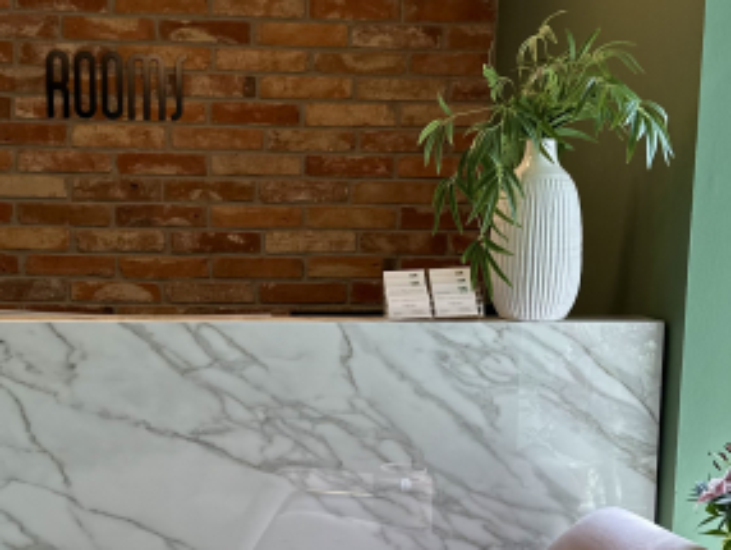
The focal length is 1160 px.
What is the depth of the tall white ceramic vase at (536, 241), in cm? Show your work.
Opposite edges: (552, 141), (530, 321)
Actual size ≈ 33.0 cm
Size in the image = √((552 − 530)² + (321 − 141)²) = 181 px
Distance = focal length × actual size ÷ size in the image = 1160 × 33.0 ÷ 181 = 211.5 cm
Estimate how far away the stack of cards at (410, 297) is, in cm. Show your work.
Opposite edges: (407, 269), (407, 319)
Actual size ≈ 9.3 cm
Size in the image = 319 − 269 = 50 px
Distance = focal length × actual size ÷ size in the image = 1160 × 9.3 ÷ 50 = 215.8 cm
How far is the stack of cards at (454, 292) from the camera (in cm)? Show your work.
Opposite edges: (430, 296), (478, 297)
Actual size ≈ 9.0 cm
Size in the image = √((478 − 430)² + (297 − 296)²) = 48 px
Distance = focal length × actual size ÷ size in the image = 1160 × 9.0 ÷ 48 = 217.5 cm
